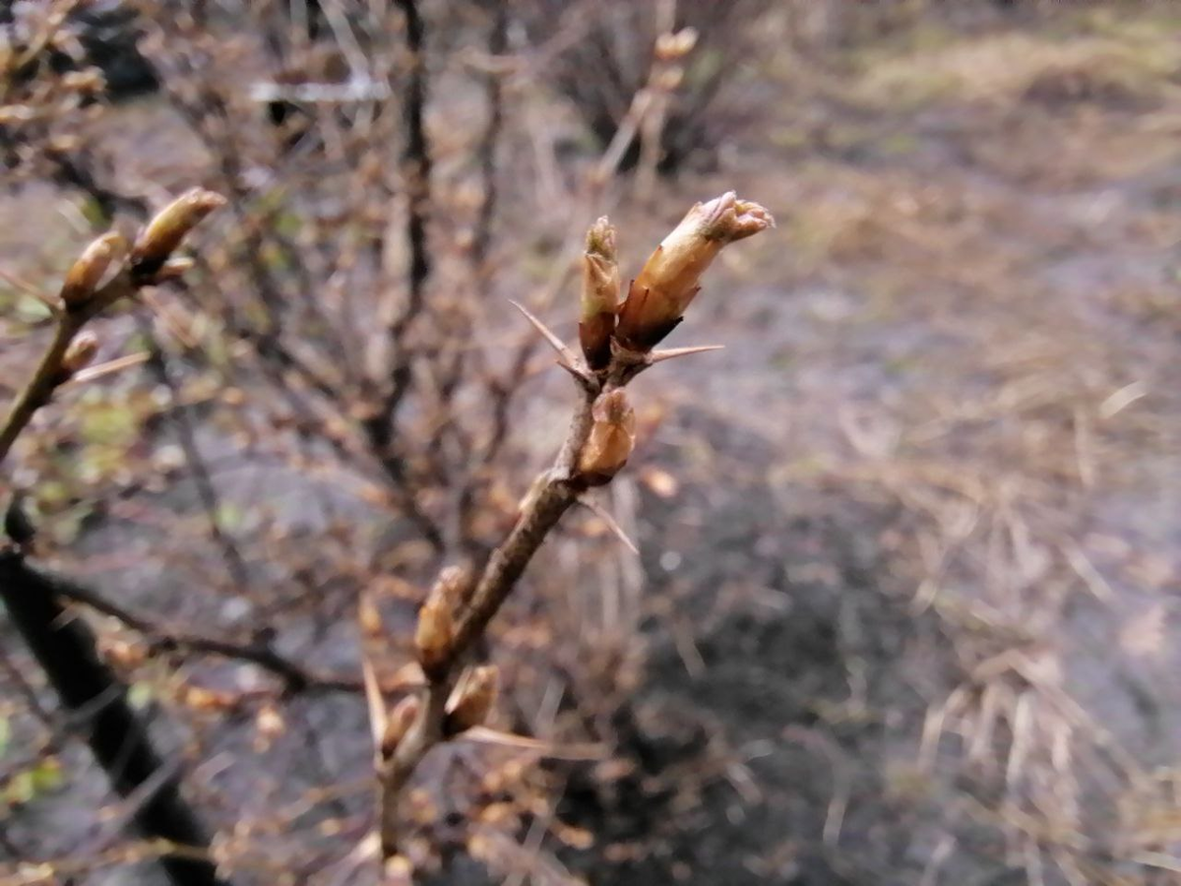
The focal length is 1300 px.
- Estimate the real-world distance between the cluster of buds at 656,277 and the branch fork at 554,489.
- About 17 mm, straight-line.
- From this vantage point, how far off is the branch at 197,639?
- Roughly 127 mm.
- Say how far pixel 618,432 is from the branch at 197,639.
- Roughly 71 mm in a straight line.
